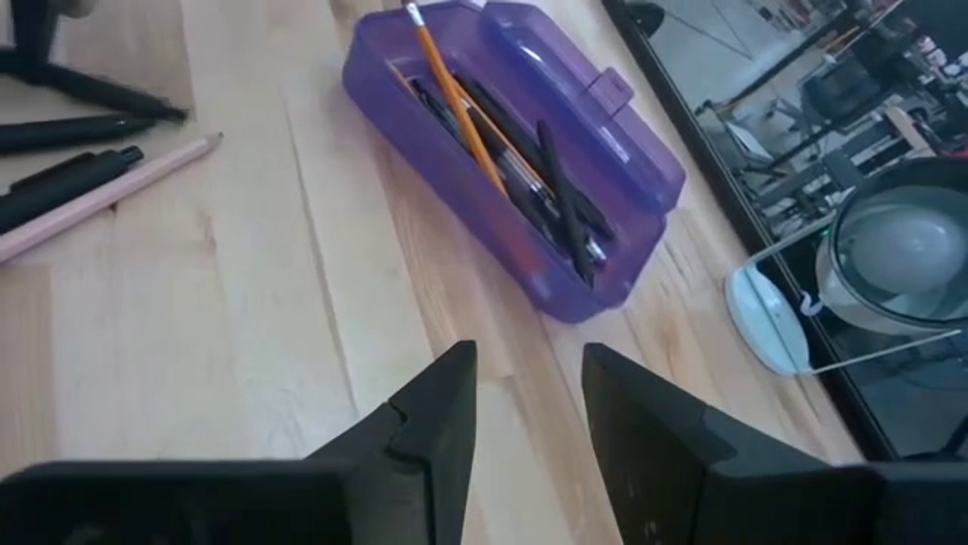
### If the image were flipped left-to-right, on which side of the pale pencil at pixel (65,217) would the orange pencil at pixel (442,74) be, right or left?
Left

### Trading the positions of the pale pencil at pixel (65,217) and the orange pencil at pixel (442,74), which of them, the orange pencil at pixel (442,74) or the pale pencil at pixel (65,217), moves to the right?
The pale pencil

